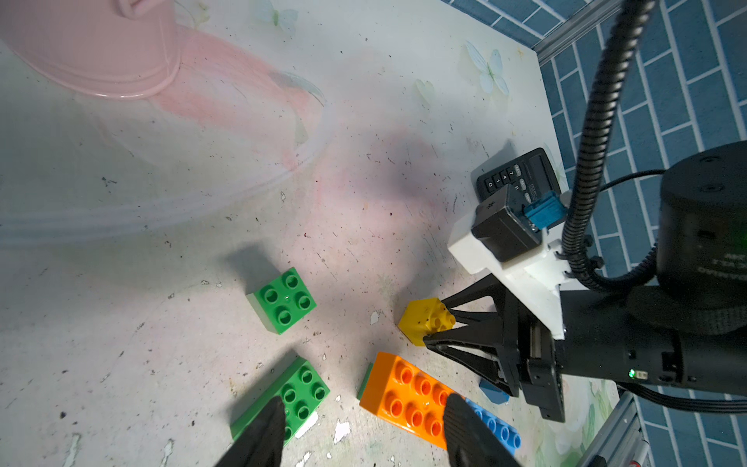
**Question:** Which vertical direction in the frame gets the black calculator over to the orange oblong plastic brick near <403, 396>?
**Answer:** Down.

**Question:** Would the orange oblong plastic brick near <403, 396> need to move right or left in this photo to end up aligned with the gripper?
**Answer:** Left.

**Question:** Which side of the black calculator are the jaws on in the picture, left or right?
**Answer:** Left.

**Question:** Relative to the gripper, is the green square plastic brick near <284, 302> positioned on the left or the right in this image?
**Answer:** Left.

**Question:** Thinking about the green square plastic brick near <284, 302>, would the black calculator need to go farther away from the camera or closer to the camera to end up in the same spot?
**Answer:** Closer.

**Question:** Toward the black calculator: does the orange oblong plastic brick near <403, 396> go closer to the camera or farther from the camera?
**Answer:** Farther.

**Question:** For moving the black calculator to the green square plastic brick near <284, 302>, state the direction in the image: up or down.
**Answer:** Down.

